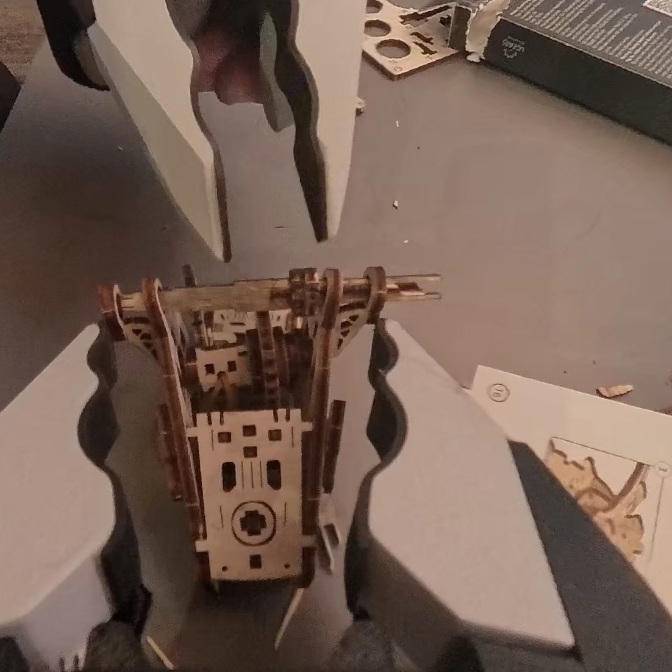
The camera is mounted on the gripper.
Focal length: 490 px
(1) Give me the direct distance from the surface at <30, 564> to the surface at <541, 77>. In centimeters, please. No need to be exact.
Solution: 34 cm
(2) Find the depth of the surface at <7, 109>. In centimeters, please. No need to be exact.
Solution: 28 cm
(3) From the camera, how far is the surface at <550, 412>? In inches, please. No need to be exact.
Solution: 7 in
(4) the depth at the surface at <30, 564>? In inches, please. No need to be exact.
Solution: 2 in
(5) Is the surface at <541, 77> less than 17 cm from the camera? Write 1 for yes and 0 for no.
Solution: 0
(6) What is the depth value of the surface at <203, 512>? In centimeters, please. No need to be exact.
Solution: 14 cm
